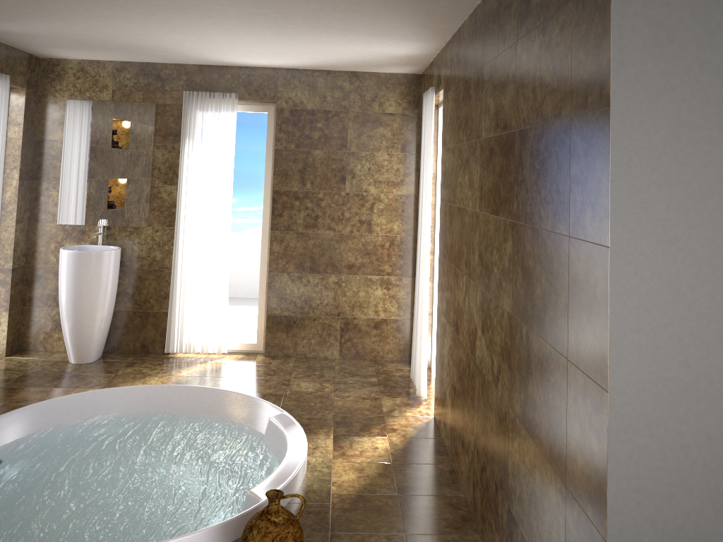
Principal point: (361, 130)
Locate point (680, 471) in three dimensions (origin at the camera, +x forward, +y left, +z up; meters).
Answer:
(1.51, -0.79, -0.84)

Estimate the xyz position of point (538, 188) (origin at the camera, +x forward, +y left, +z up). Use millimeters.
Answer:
(2109, -611, -198)

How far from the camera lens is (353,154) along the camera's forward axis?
5.36 meters

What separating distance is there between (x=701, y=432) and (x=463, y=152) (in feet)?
6.65

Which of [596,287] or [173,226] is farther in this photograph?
[173,226]

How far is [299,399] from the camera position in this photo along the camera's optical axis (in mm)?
3935

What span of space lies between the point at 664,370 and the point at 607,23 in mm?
891

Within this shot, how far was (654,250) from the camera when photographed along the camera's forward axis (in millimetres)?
1545

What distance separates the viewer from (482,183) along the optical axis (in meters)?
2.94

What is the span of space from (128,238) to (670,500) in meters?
4.65

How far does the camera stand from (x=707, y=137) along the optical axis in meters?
1.57

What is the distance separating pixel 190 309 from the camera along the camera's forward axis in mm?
5205

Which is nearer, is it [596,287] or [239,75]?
[596,287]

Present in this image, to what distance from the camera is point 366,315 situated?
207 inches

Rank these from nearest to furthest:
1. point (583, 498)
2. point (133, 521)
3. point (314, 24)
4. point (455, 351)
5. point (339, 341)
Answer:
1. point (583, 498)
2. point (133, 521)
3. point (455, 351)
4. point (314, 24)
5. point (339, 341)

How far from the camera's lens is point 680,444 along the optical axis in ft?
4.96

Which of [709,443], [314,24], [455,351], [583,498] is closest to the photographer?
[709,443]

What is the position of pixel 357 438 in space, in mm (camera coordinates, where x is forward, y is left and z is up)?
(3675, 23, -1855)

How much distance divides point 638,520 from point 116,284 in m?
4.45

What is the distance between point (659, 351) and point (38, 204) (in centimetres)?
511

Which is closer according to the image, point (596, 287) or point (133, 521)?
point (596, 287)

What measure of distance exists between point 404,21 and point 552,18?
1641mm

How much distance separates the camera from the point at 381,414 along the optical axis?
406 cm
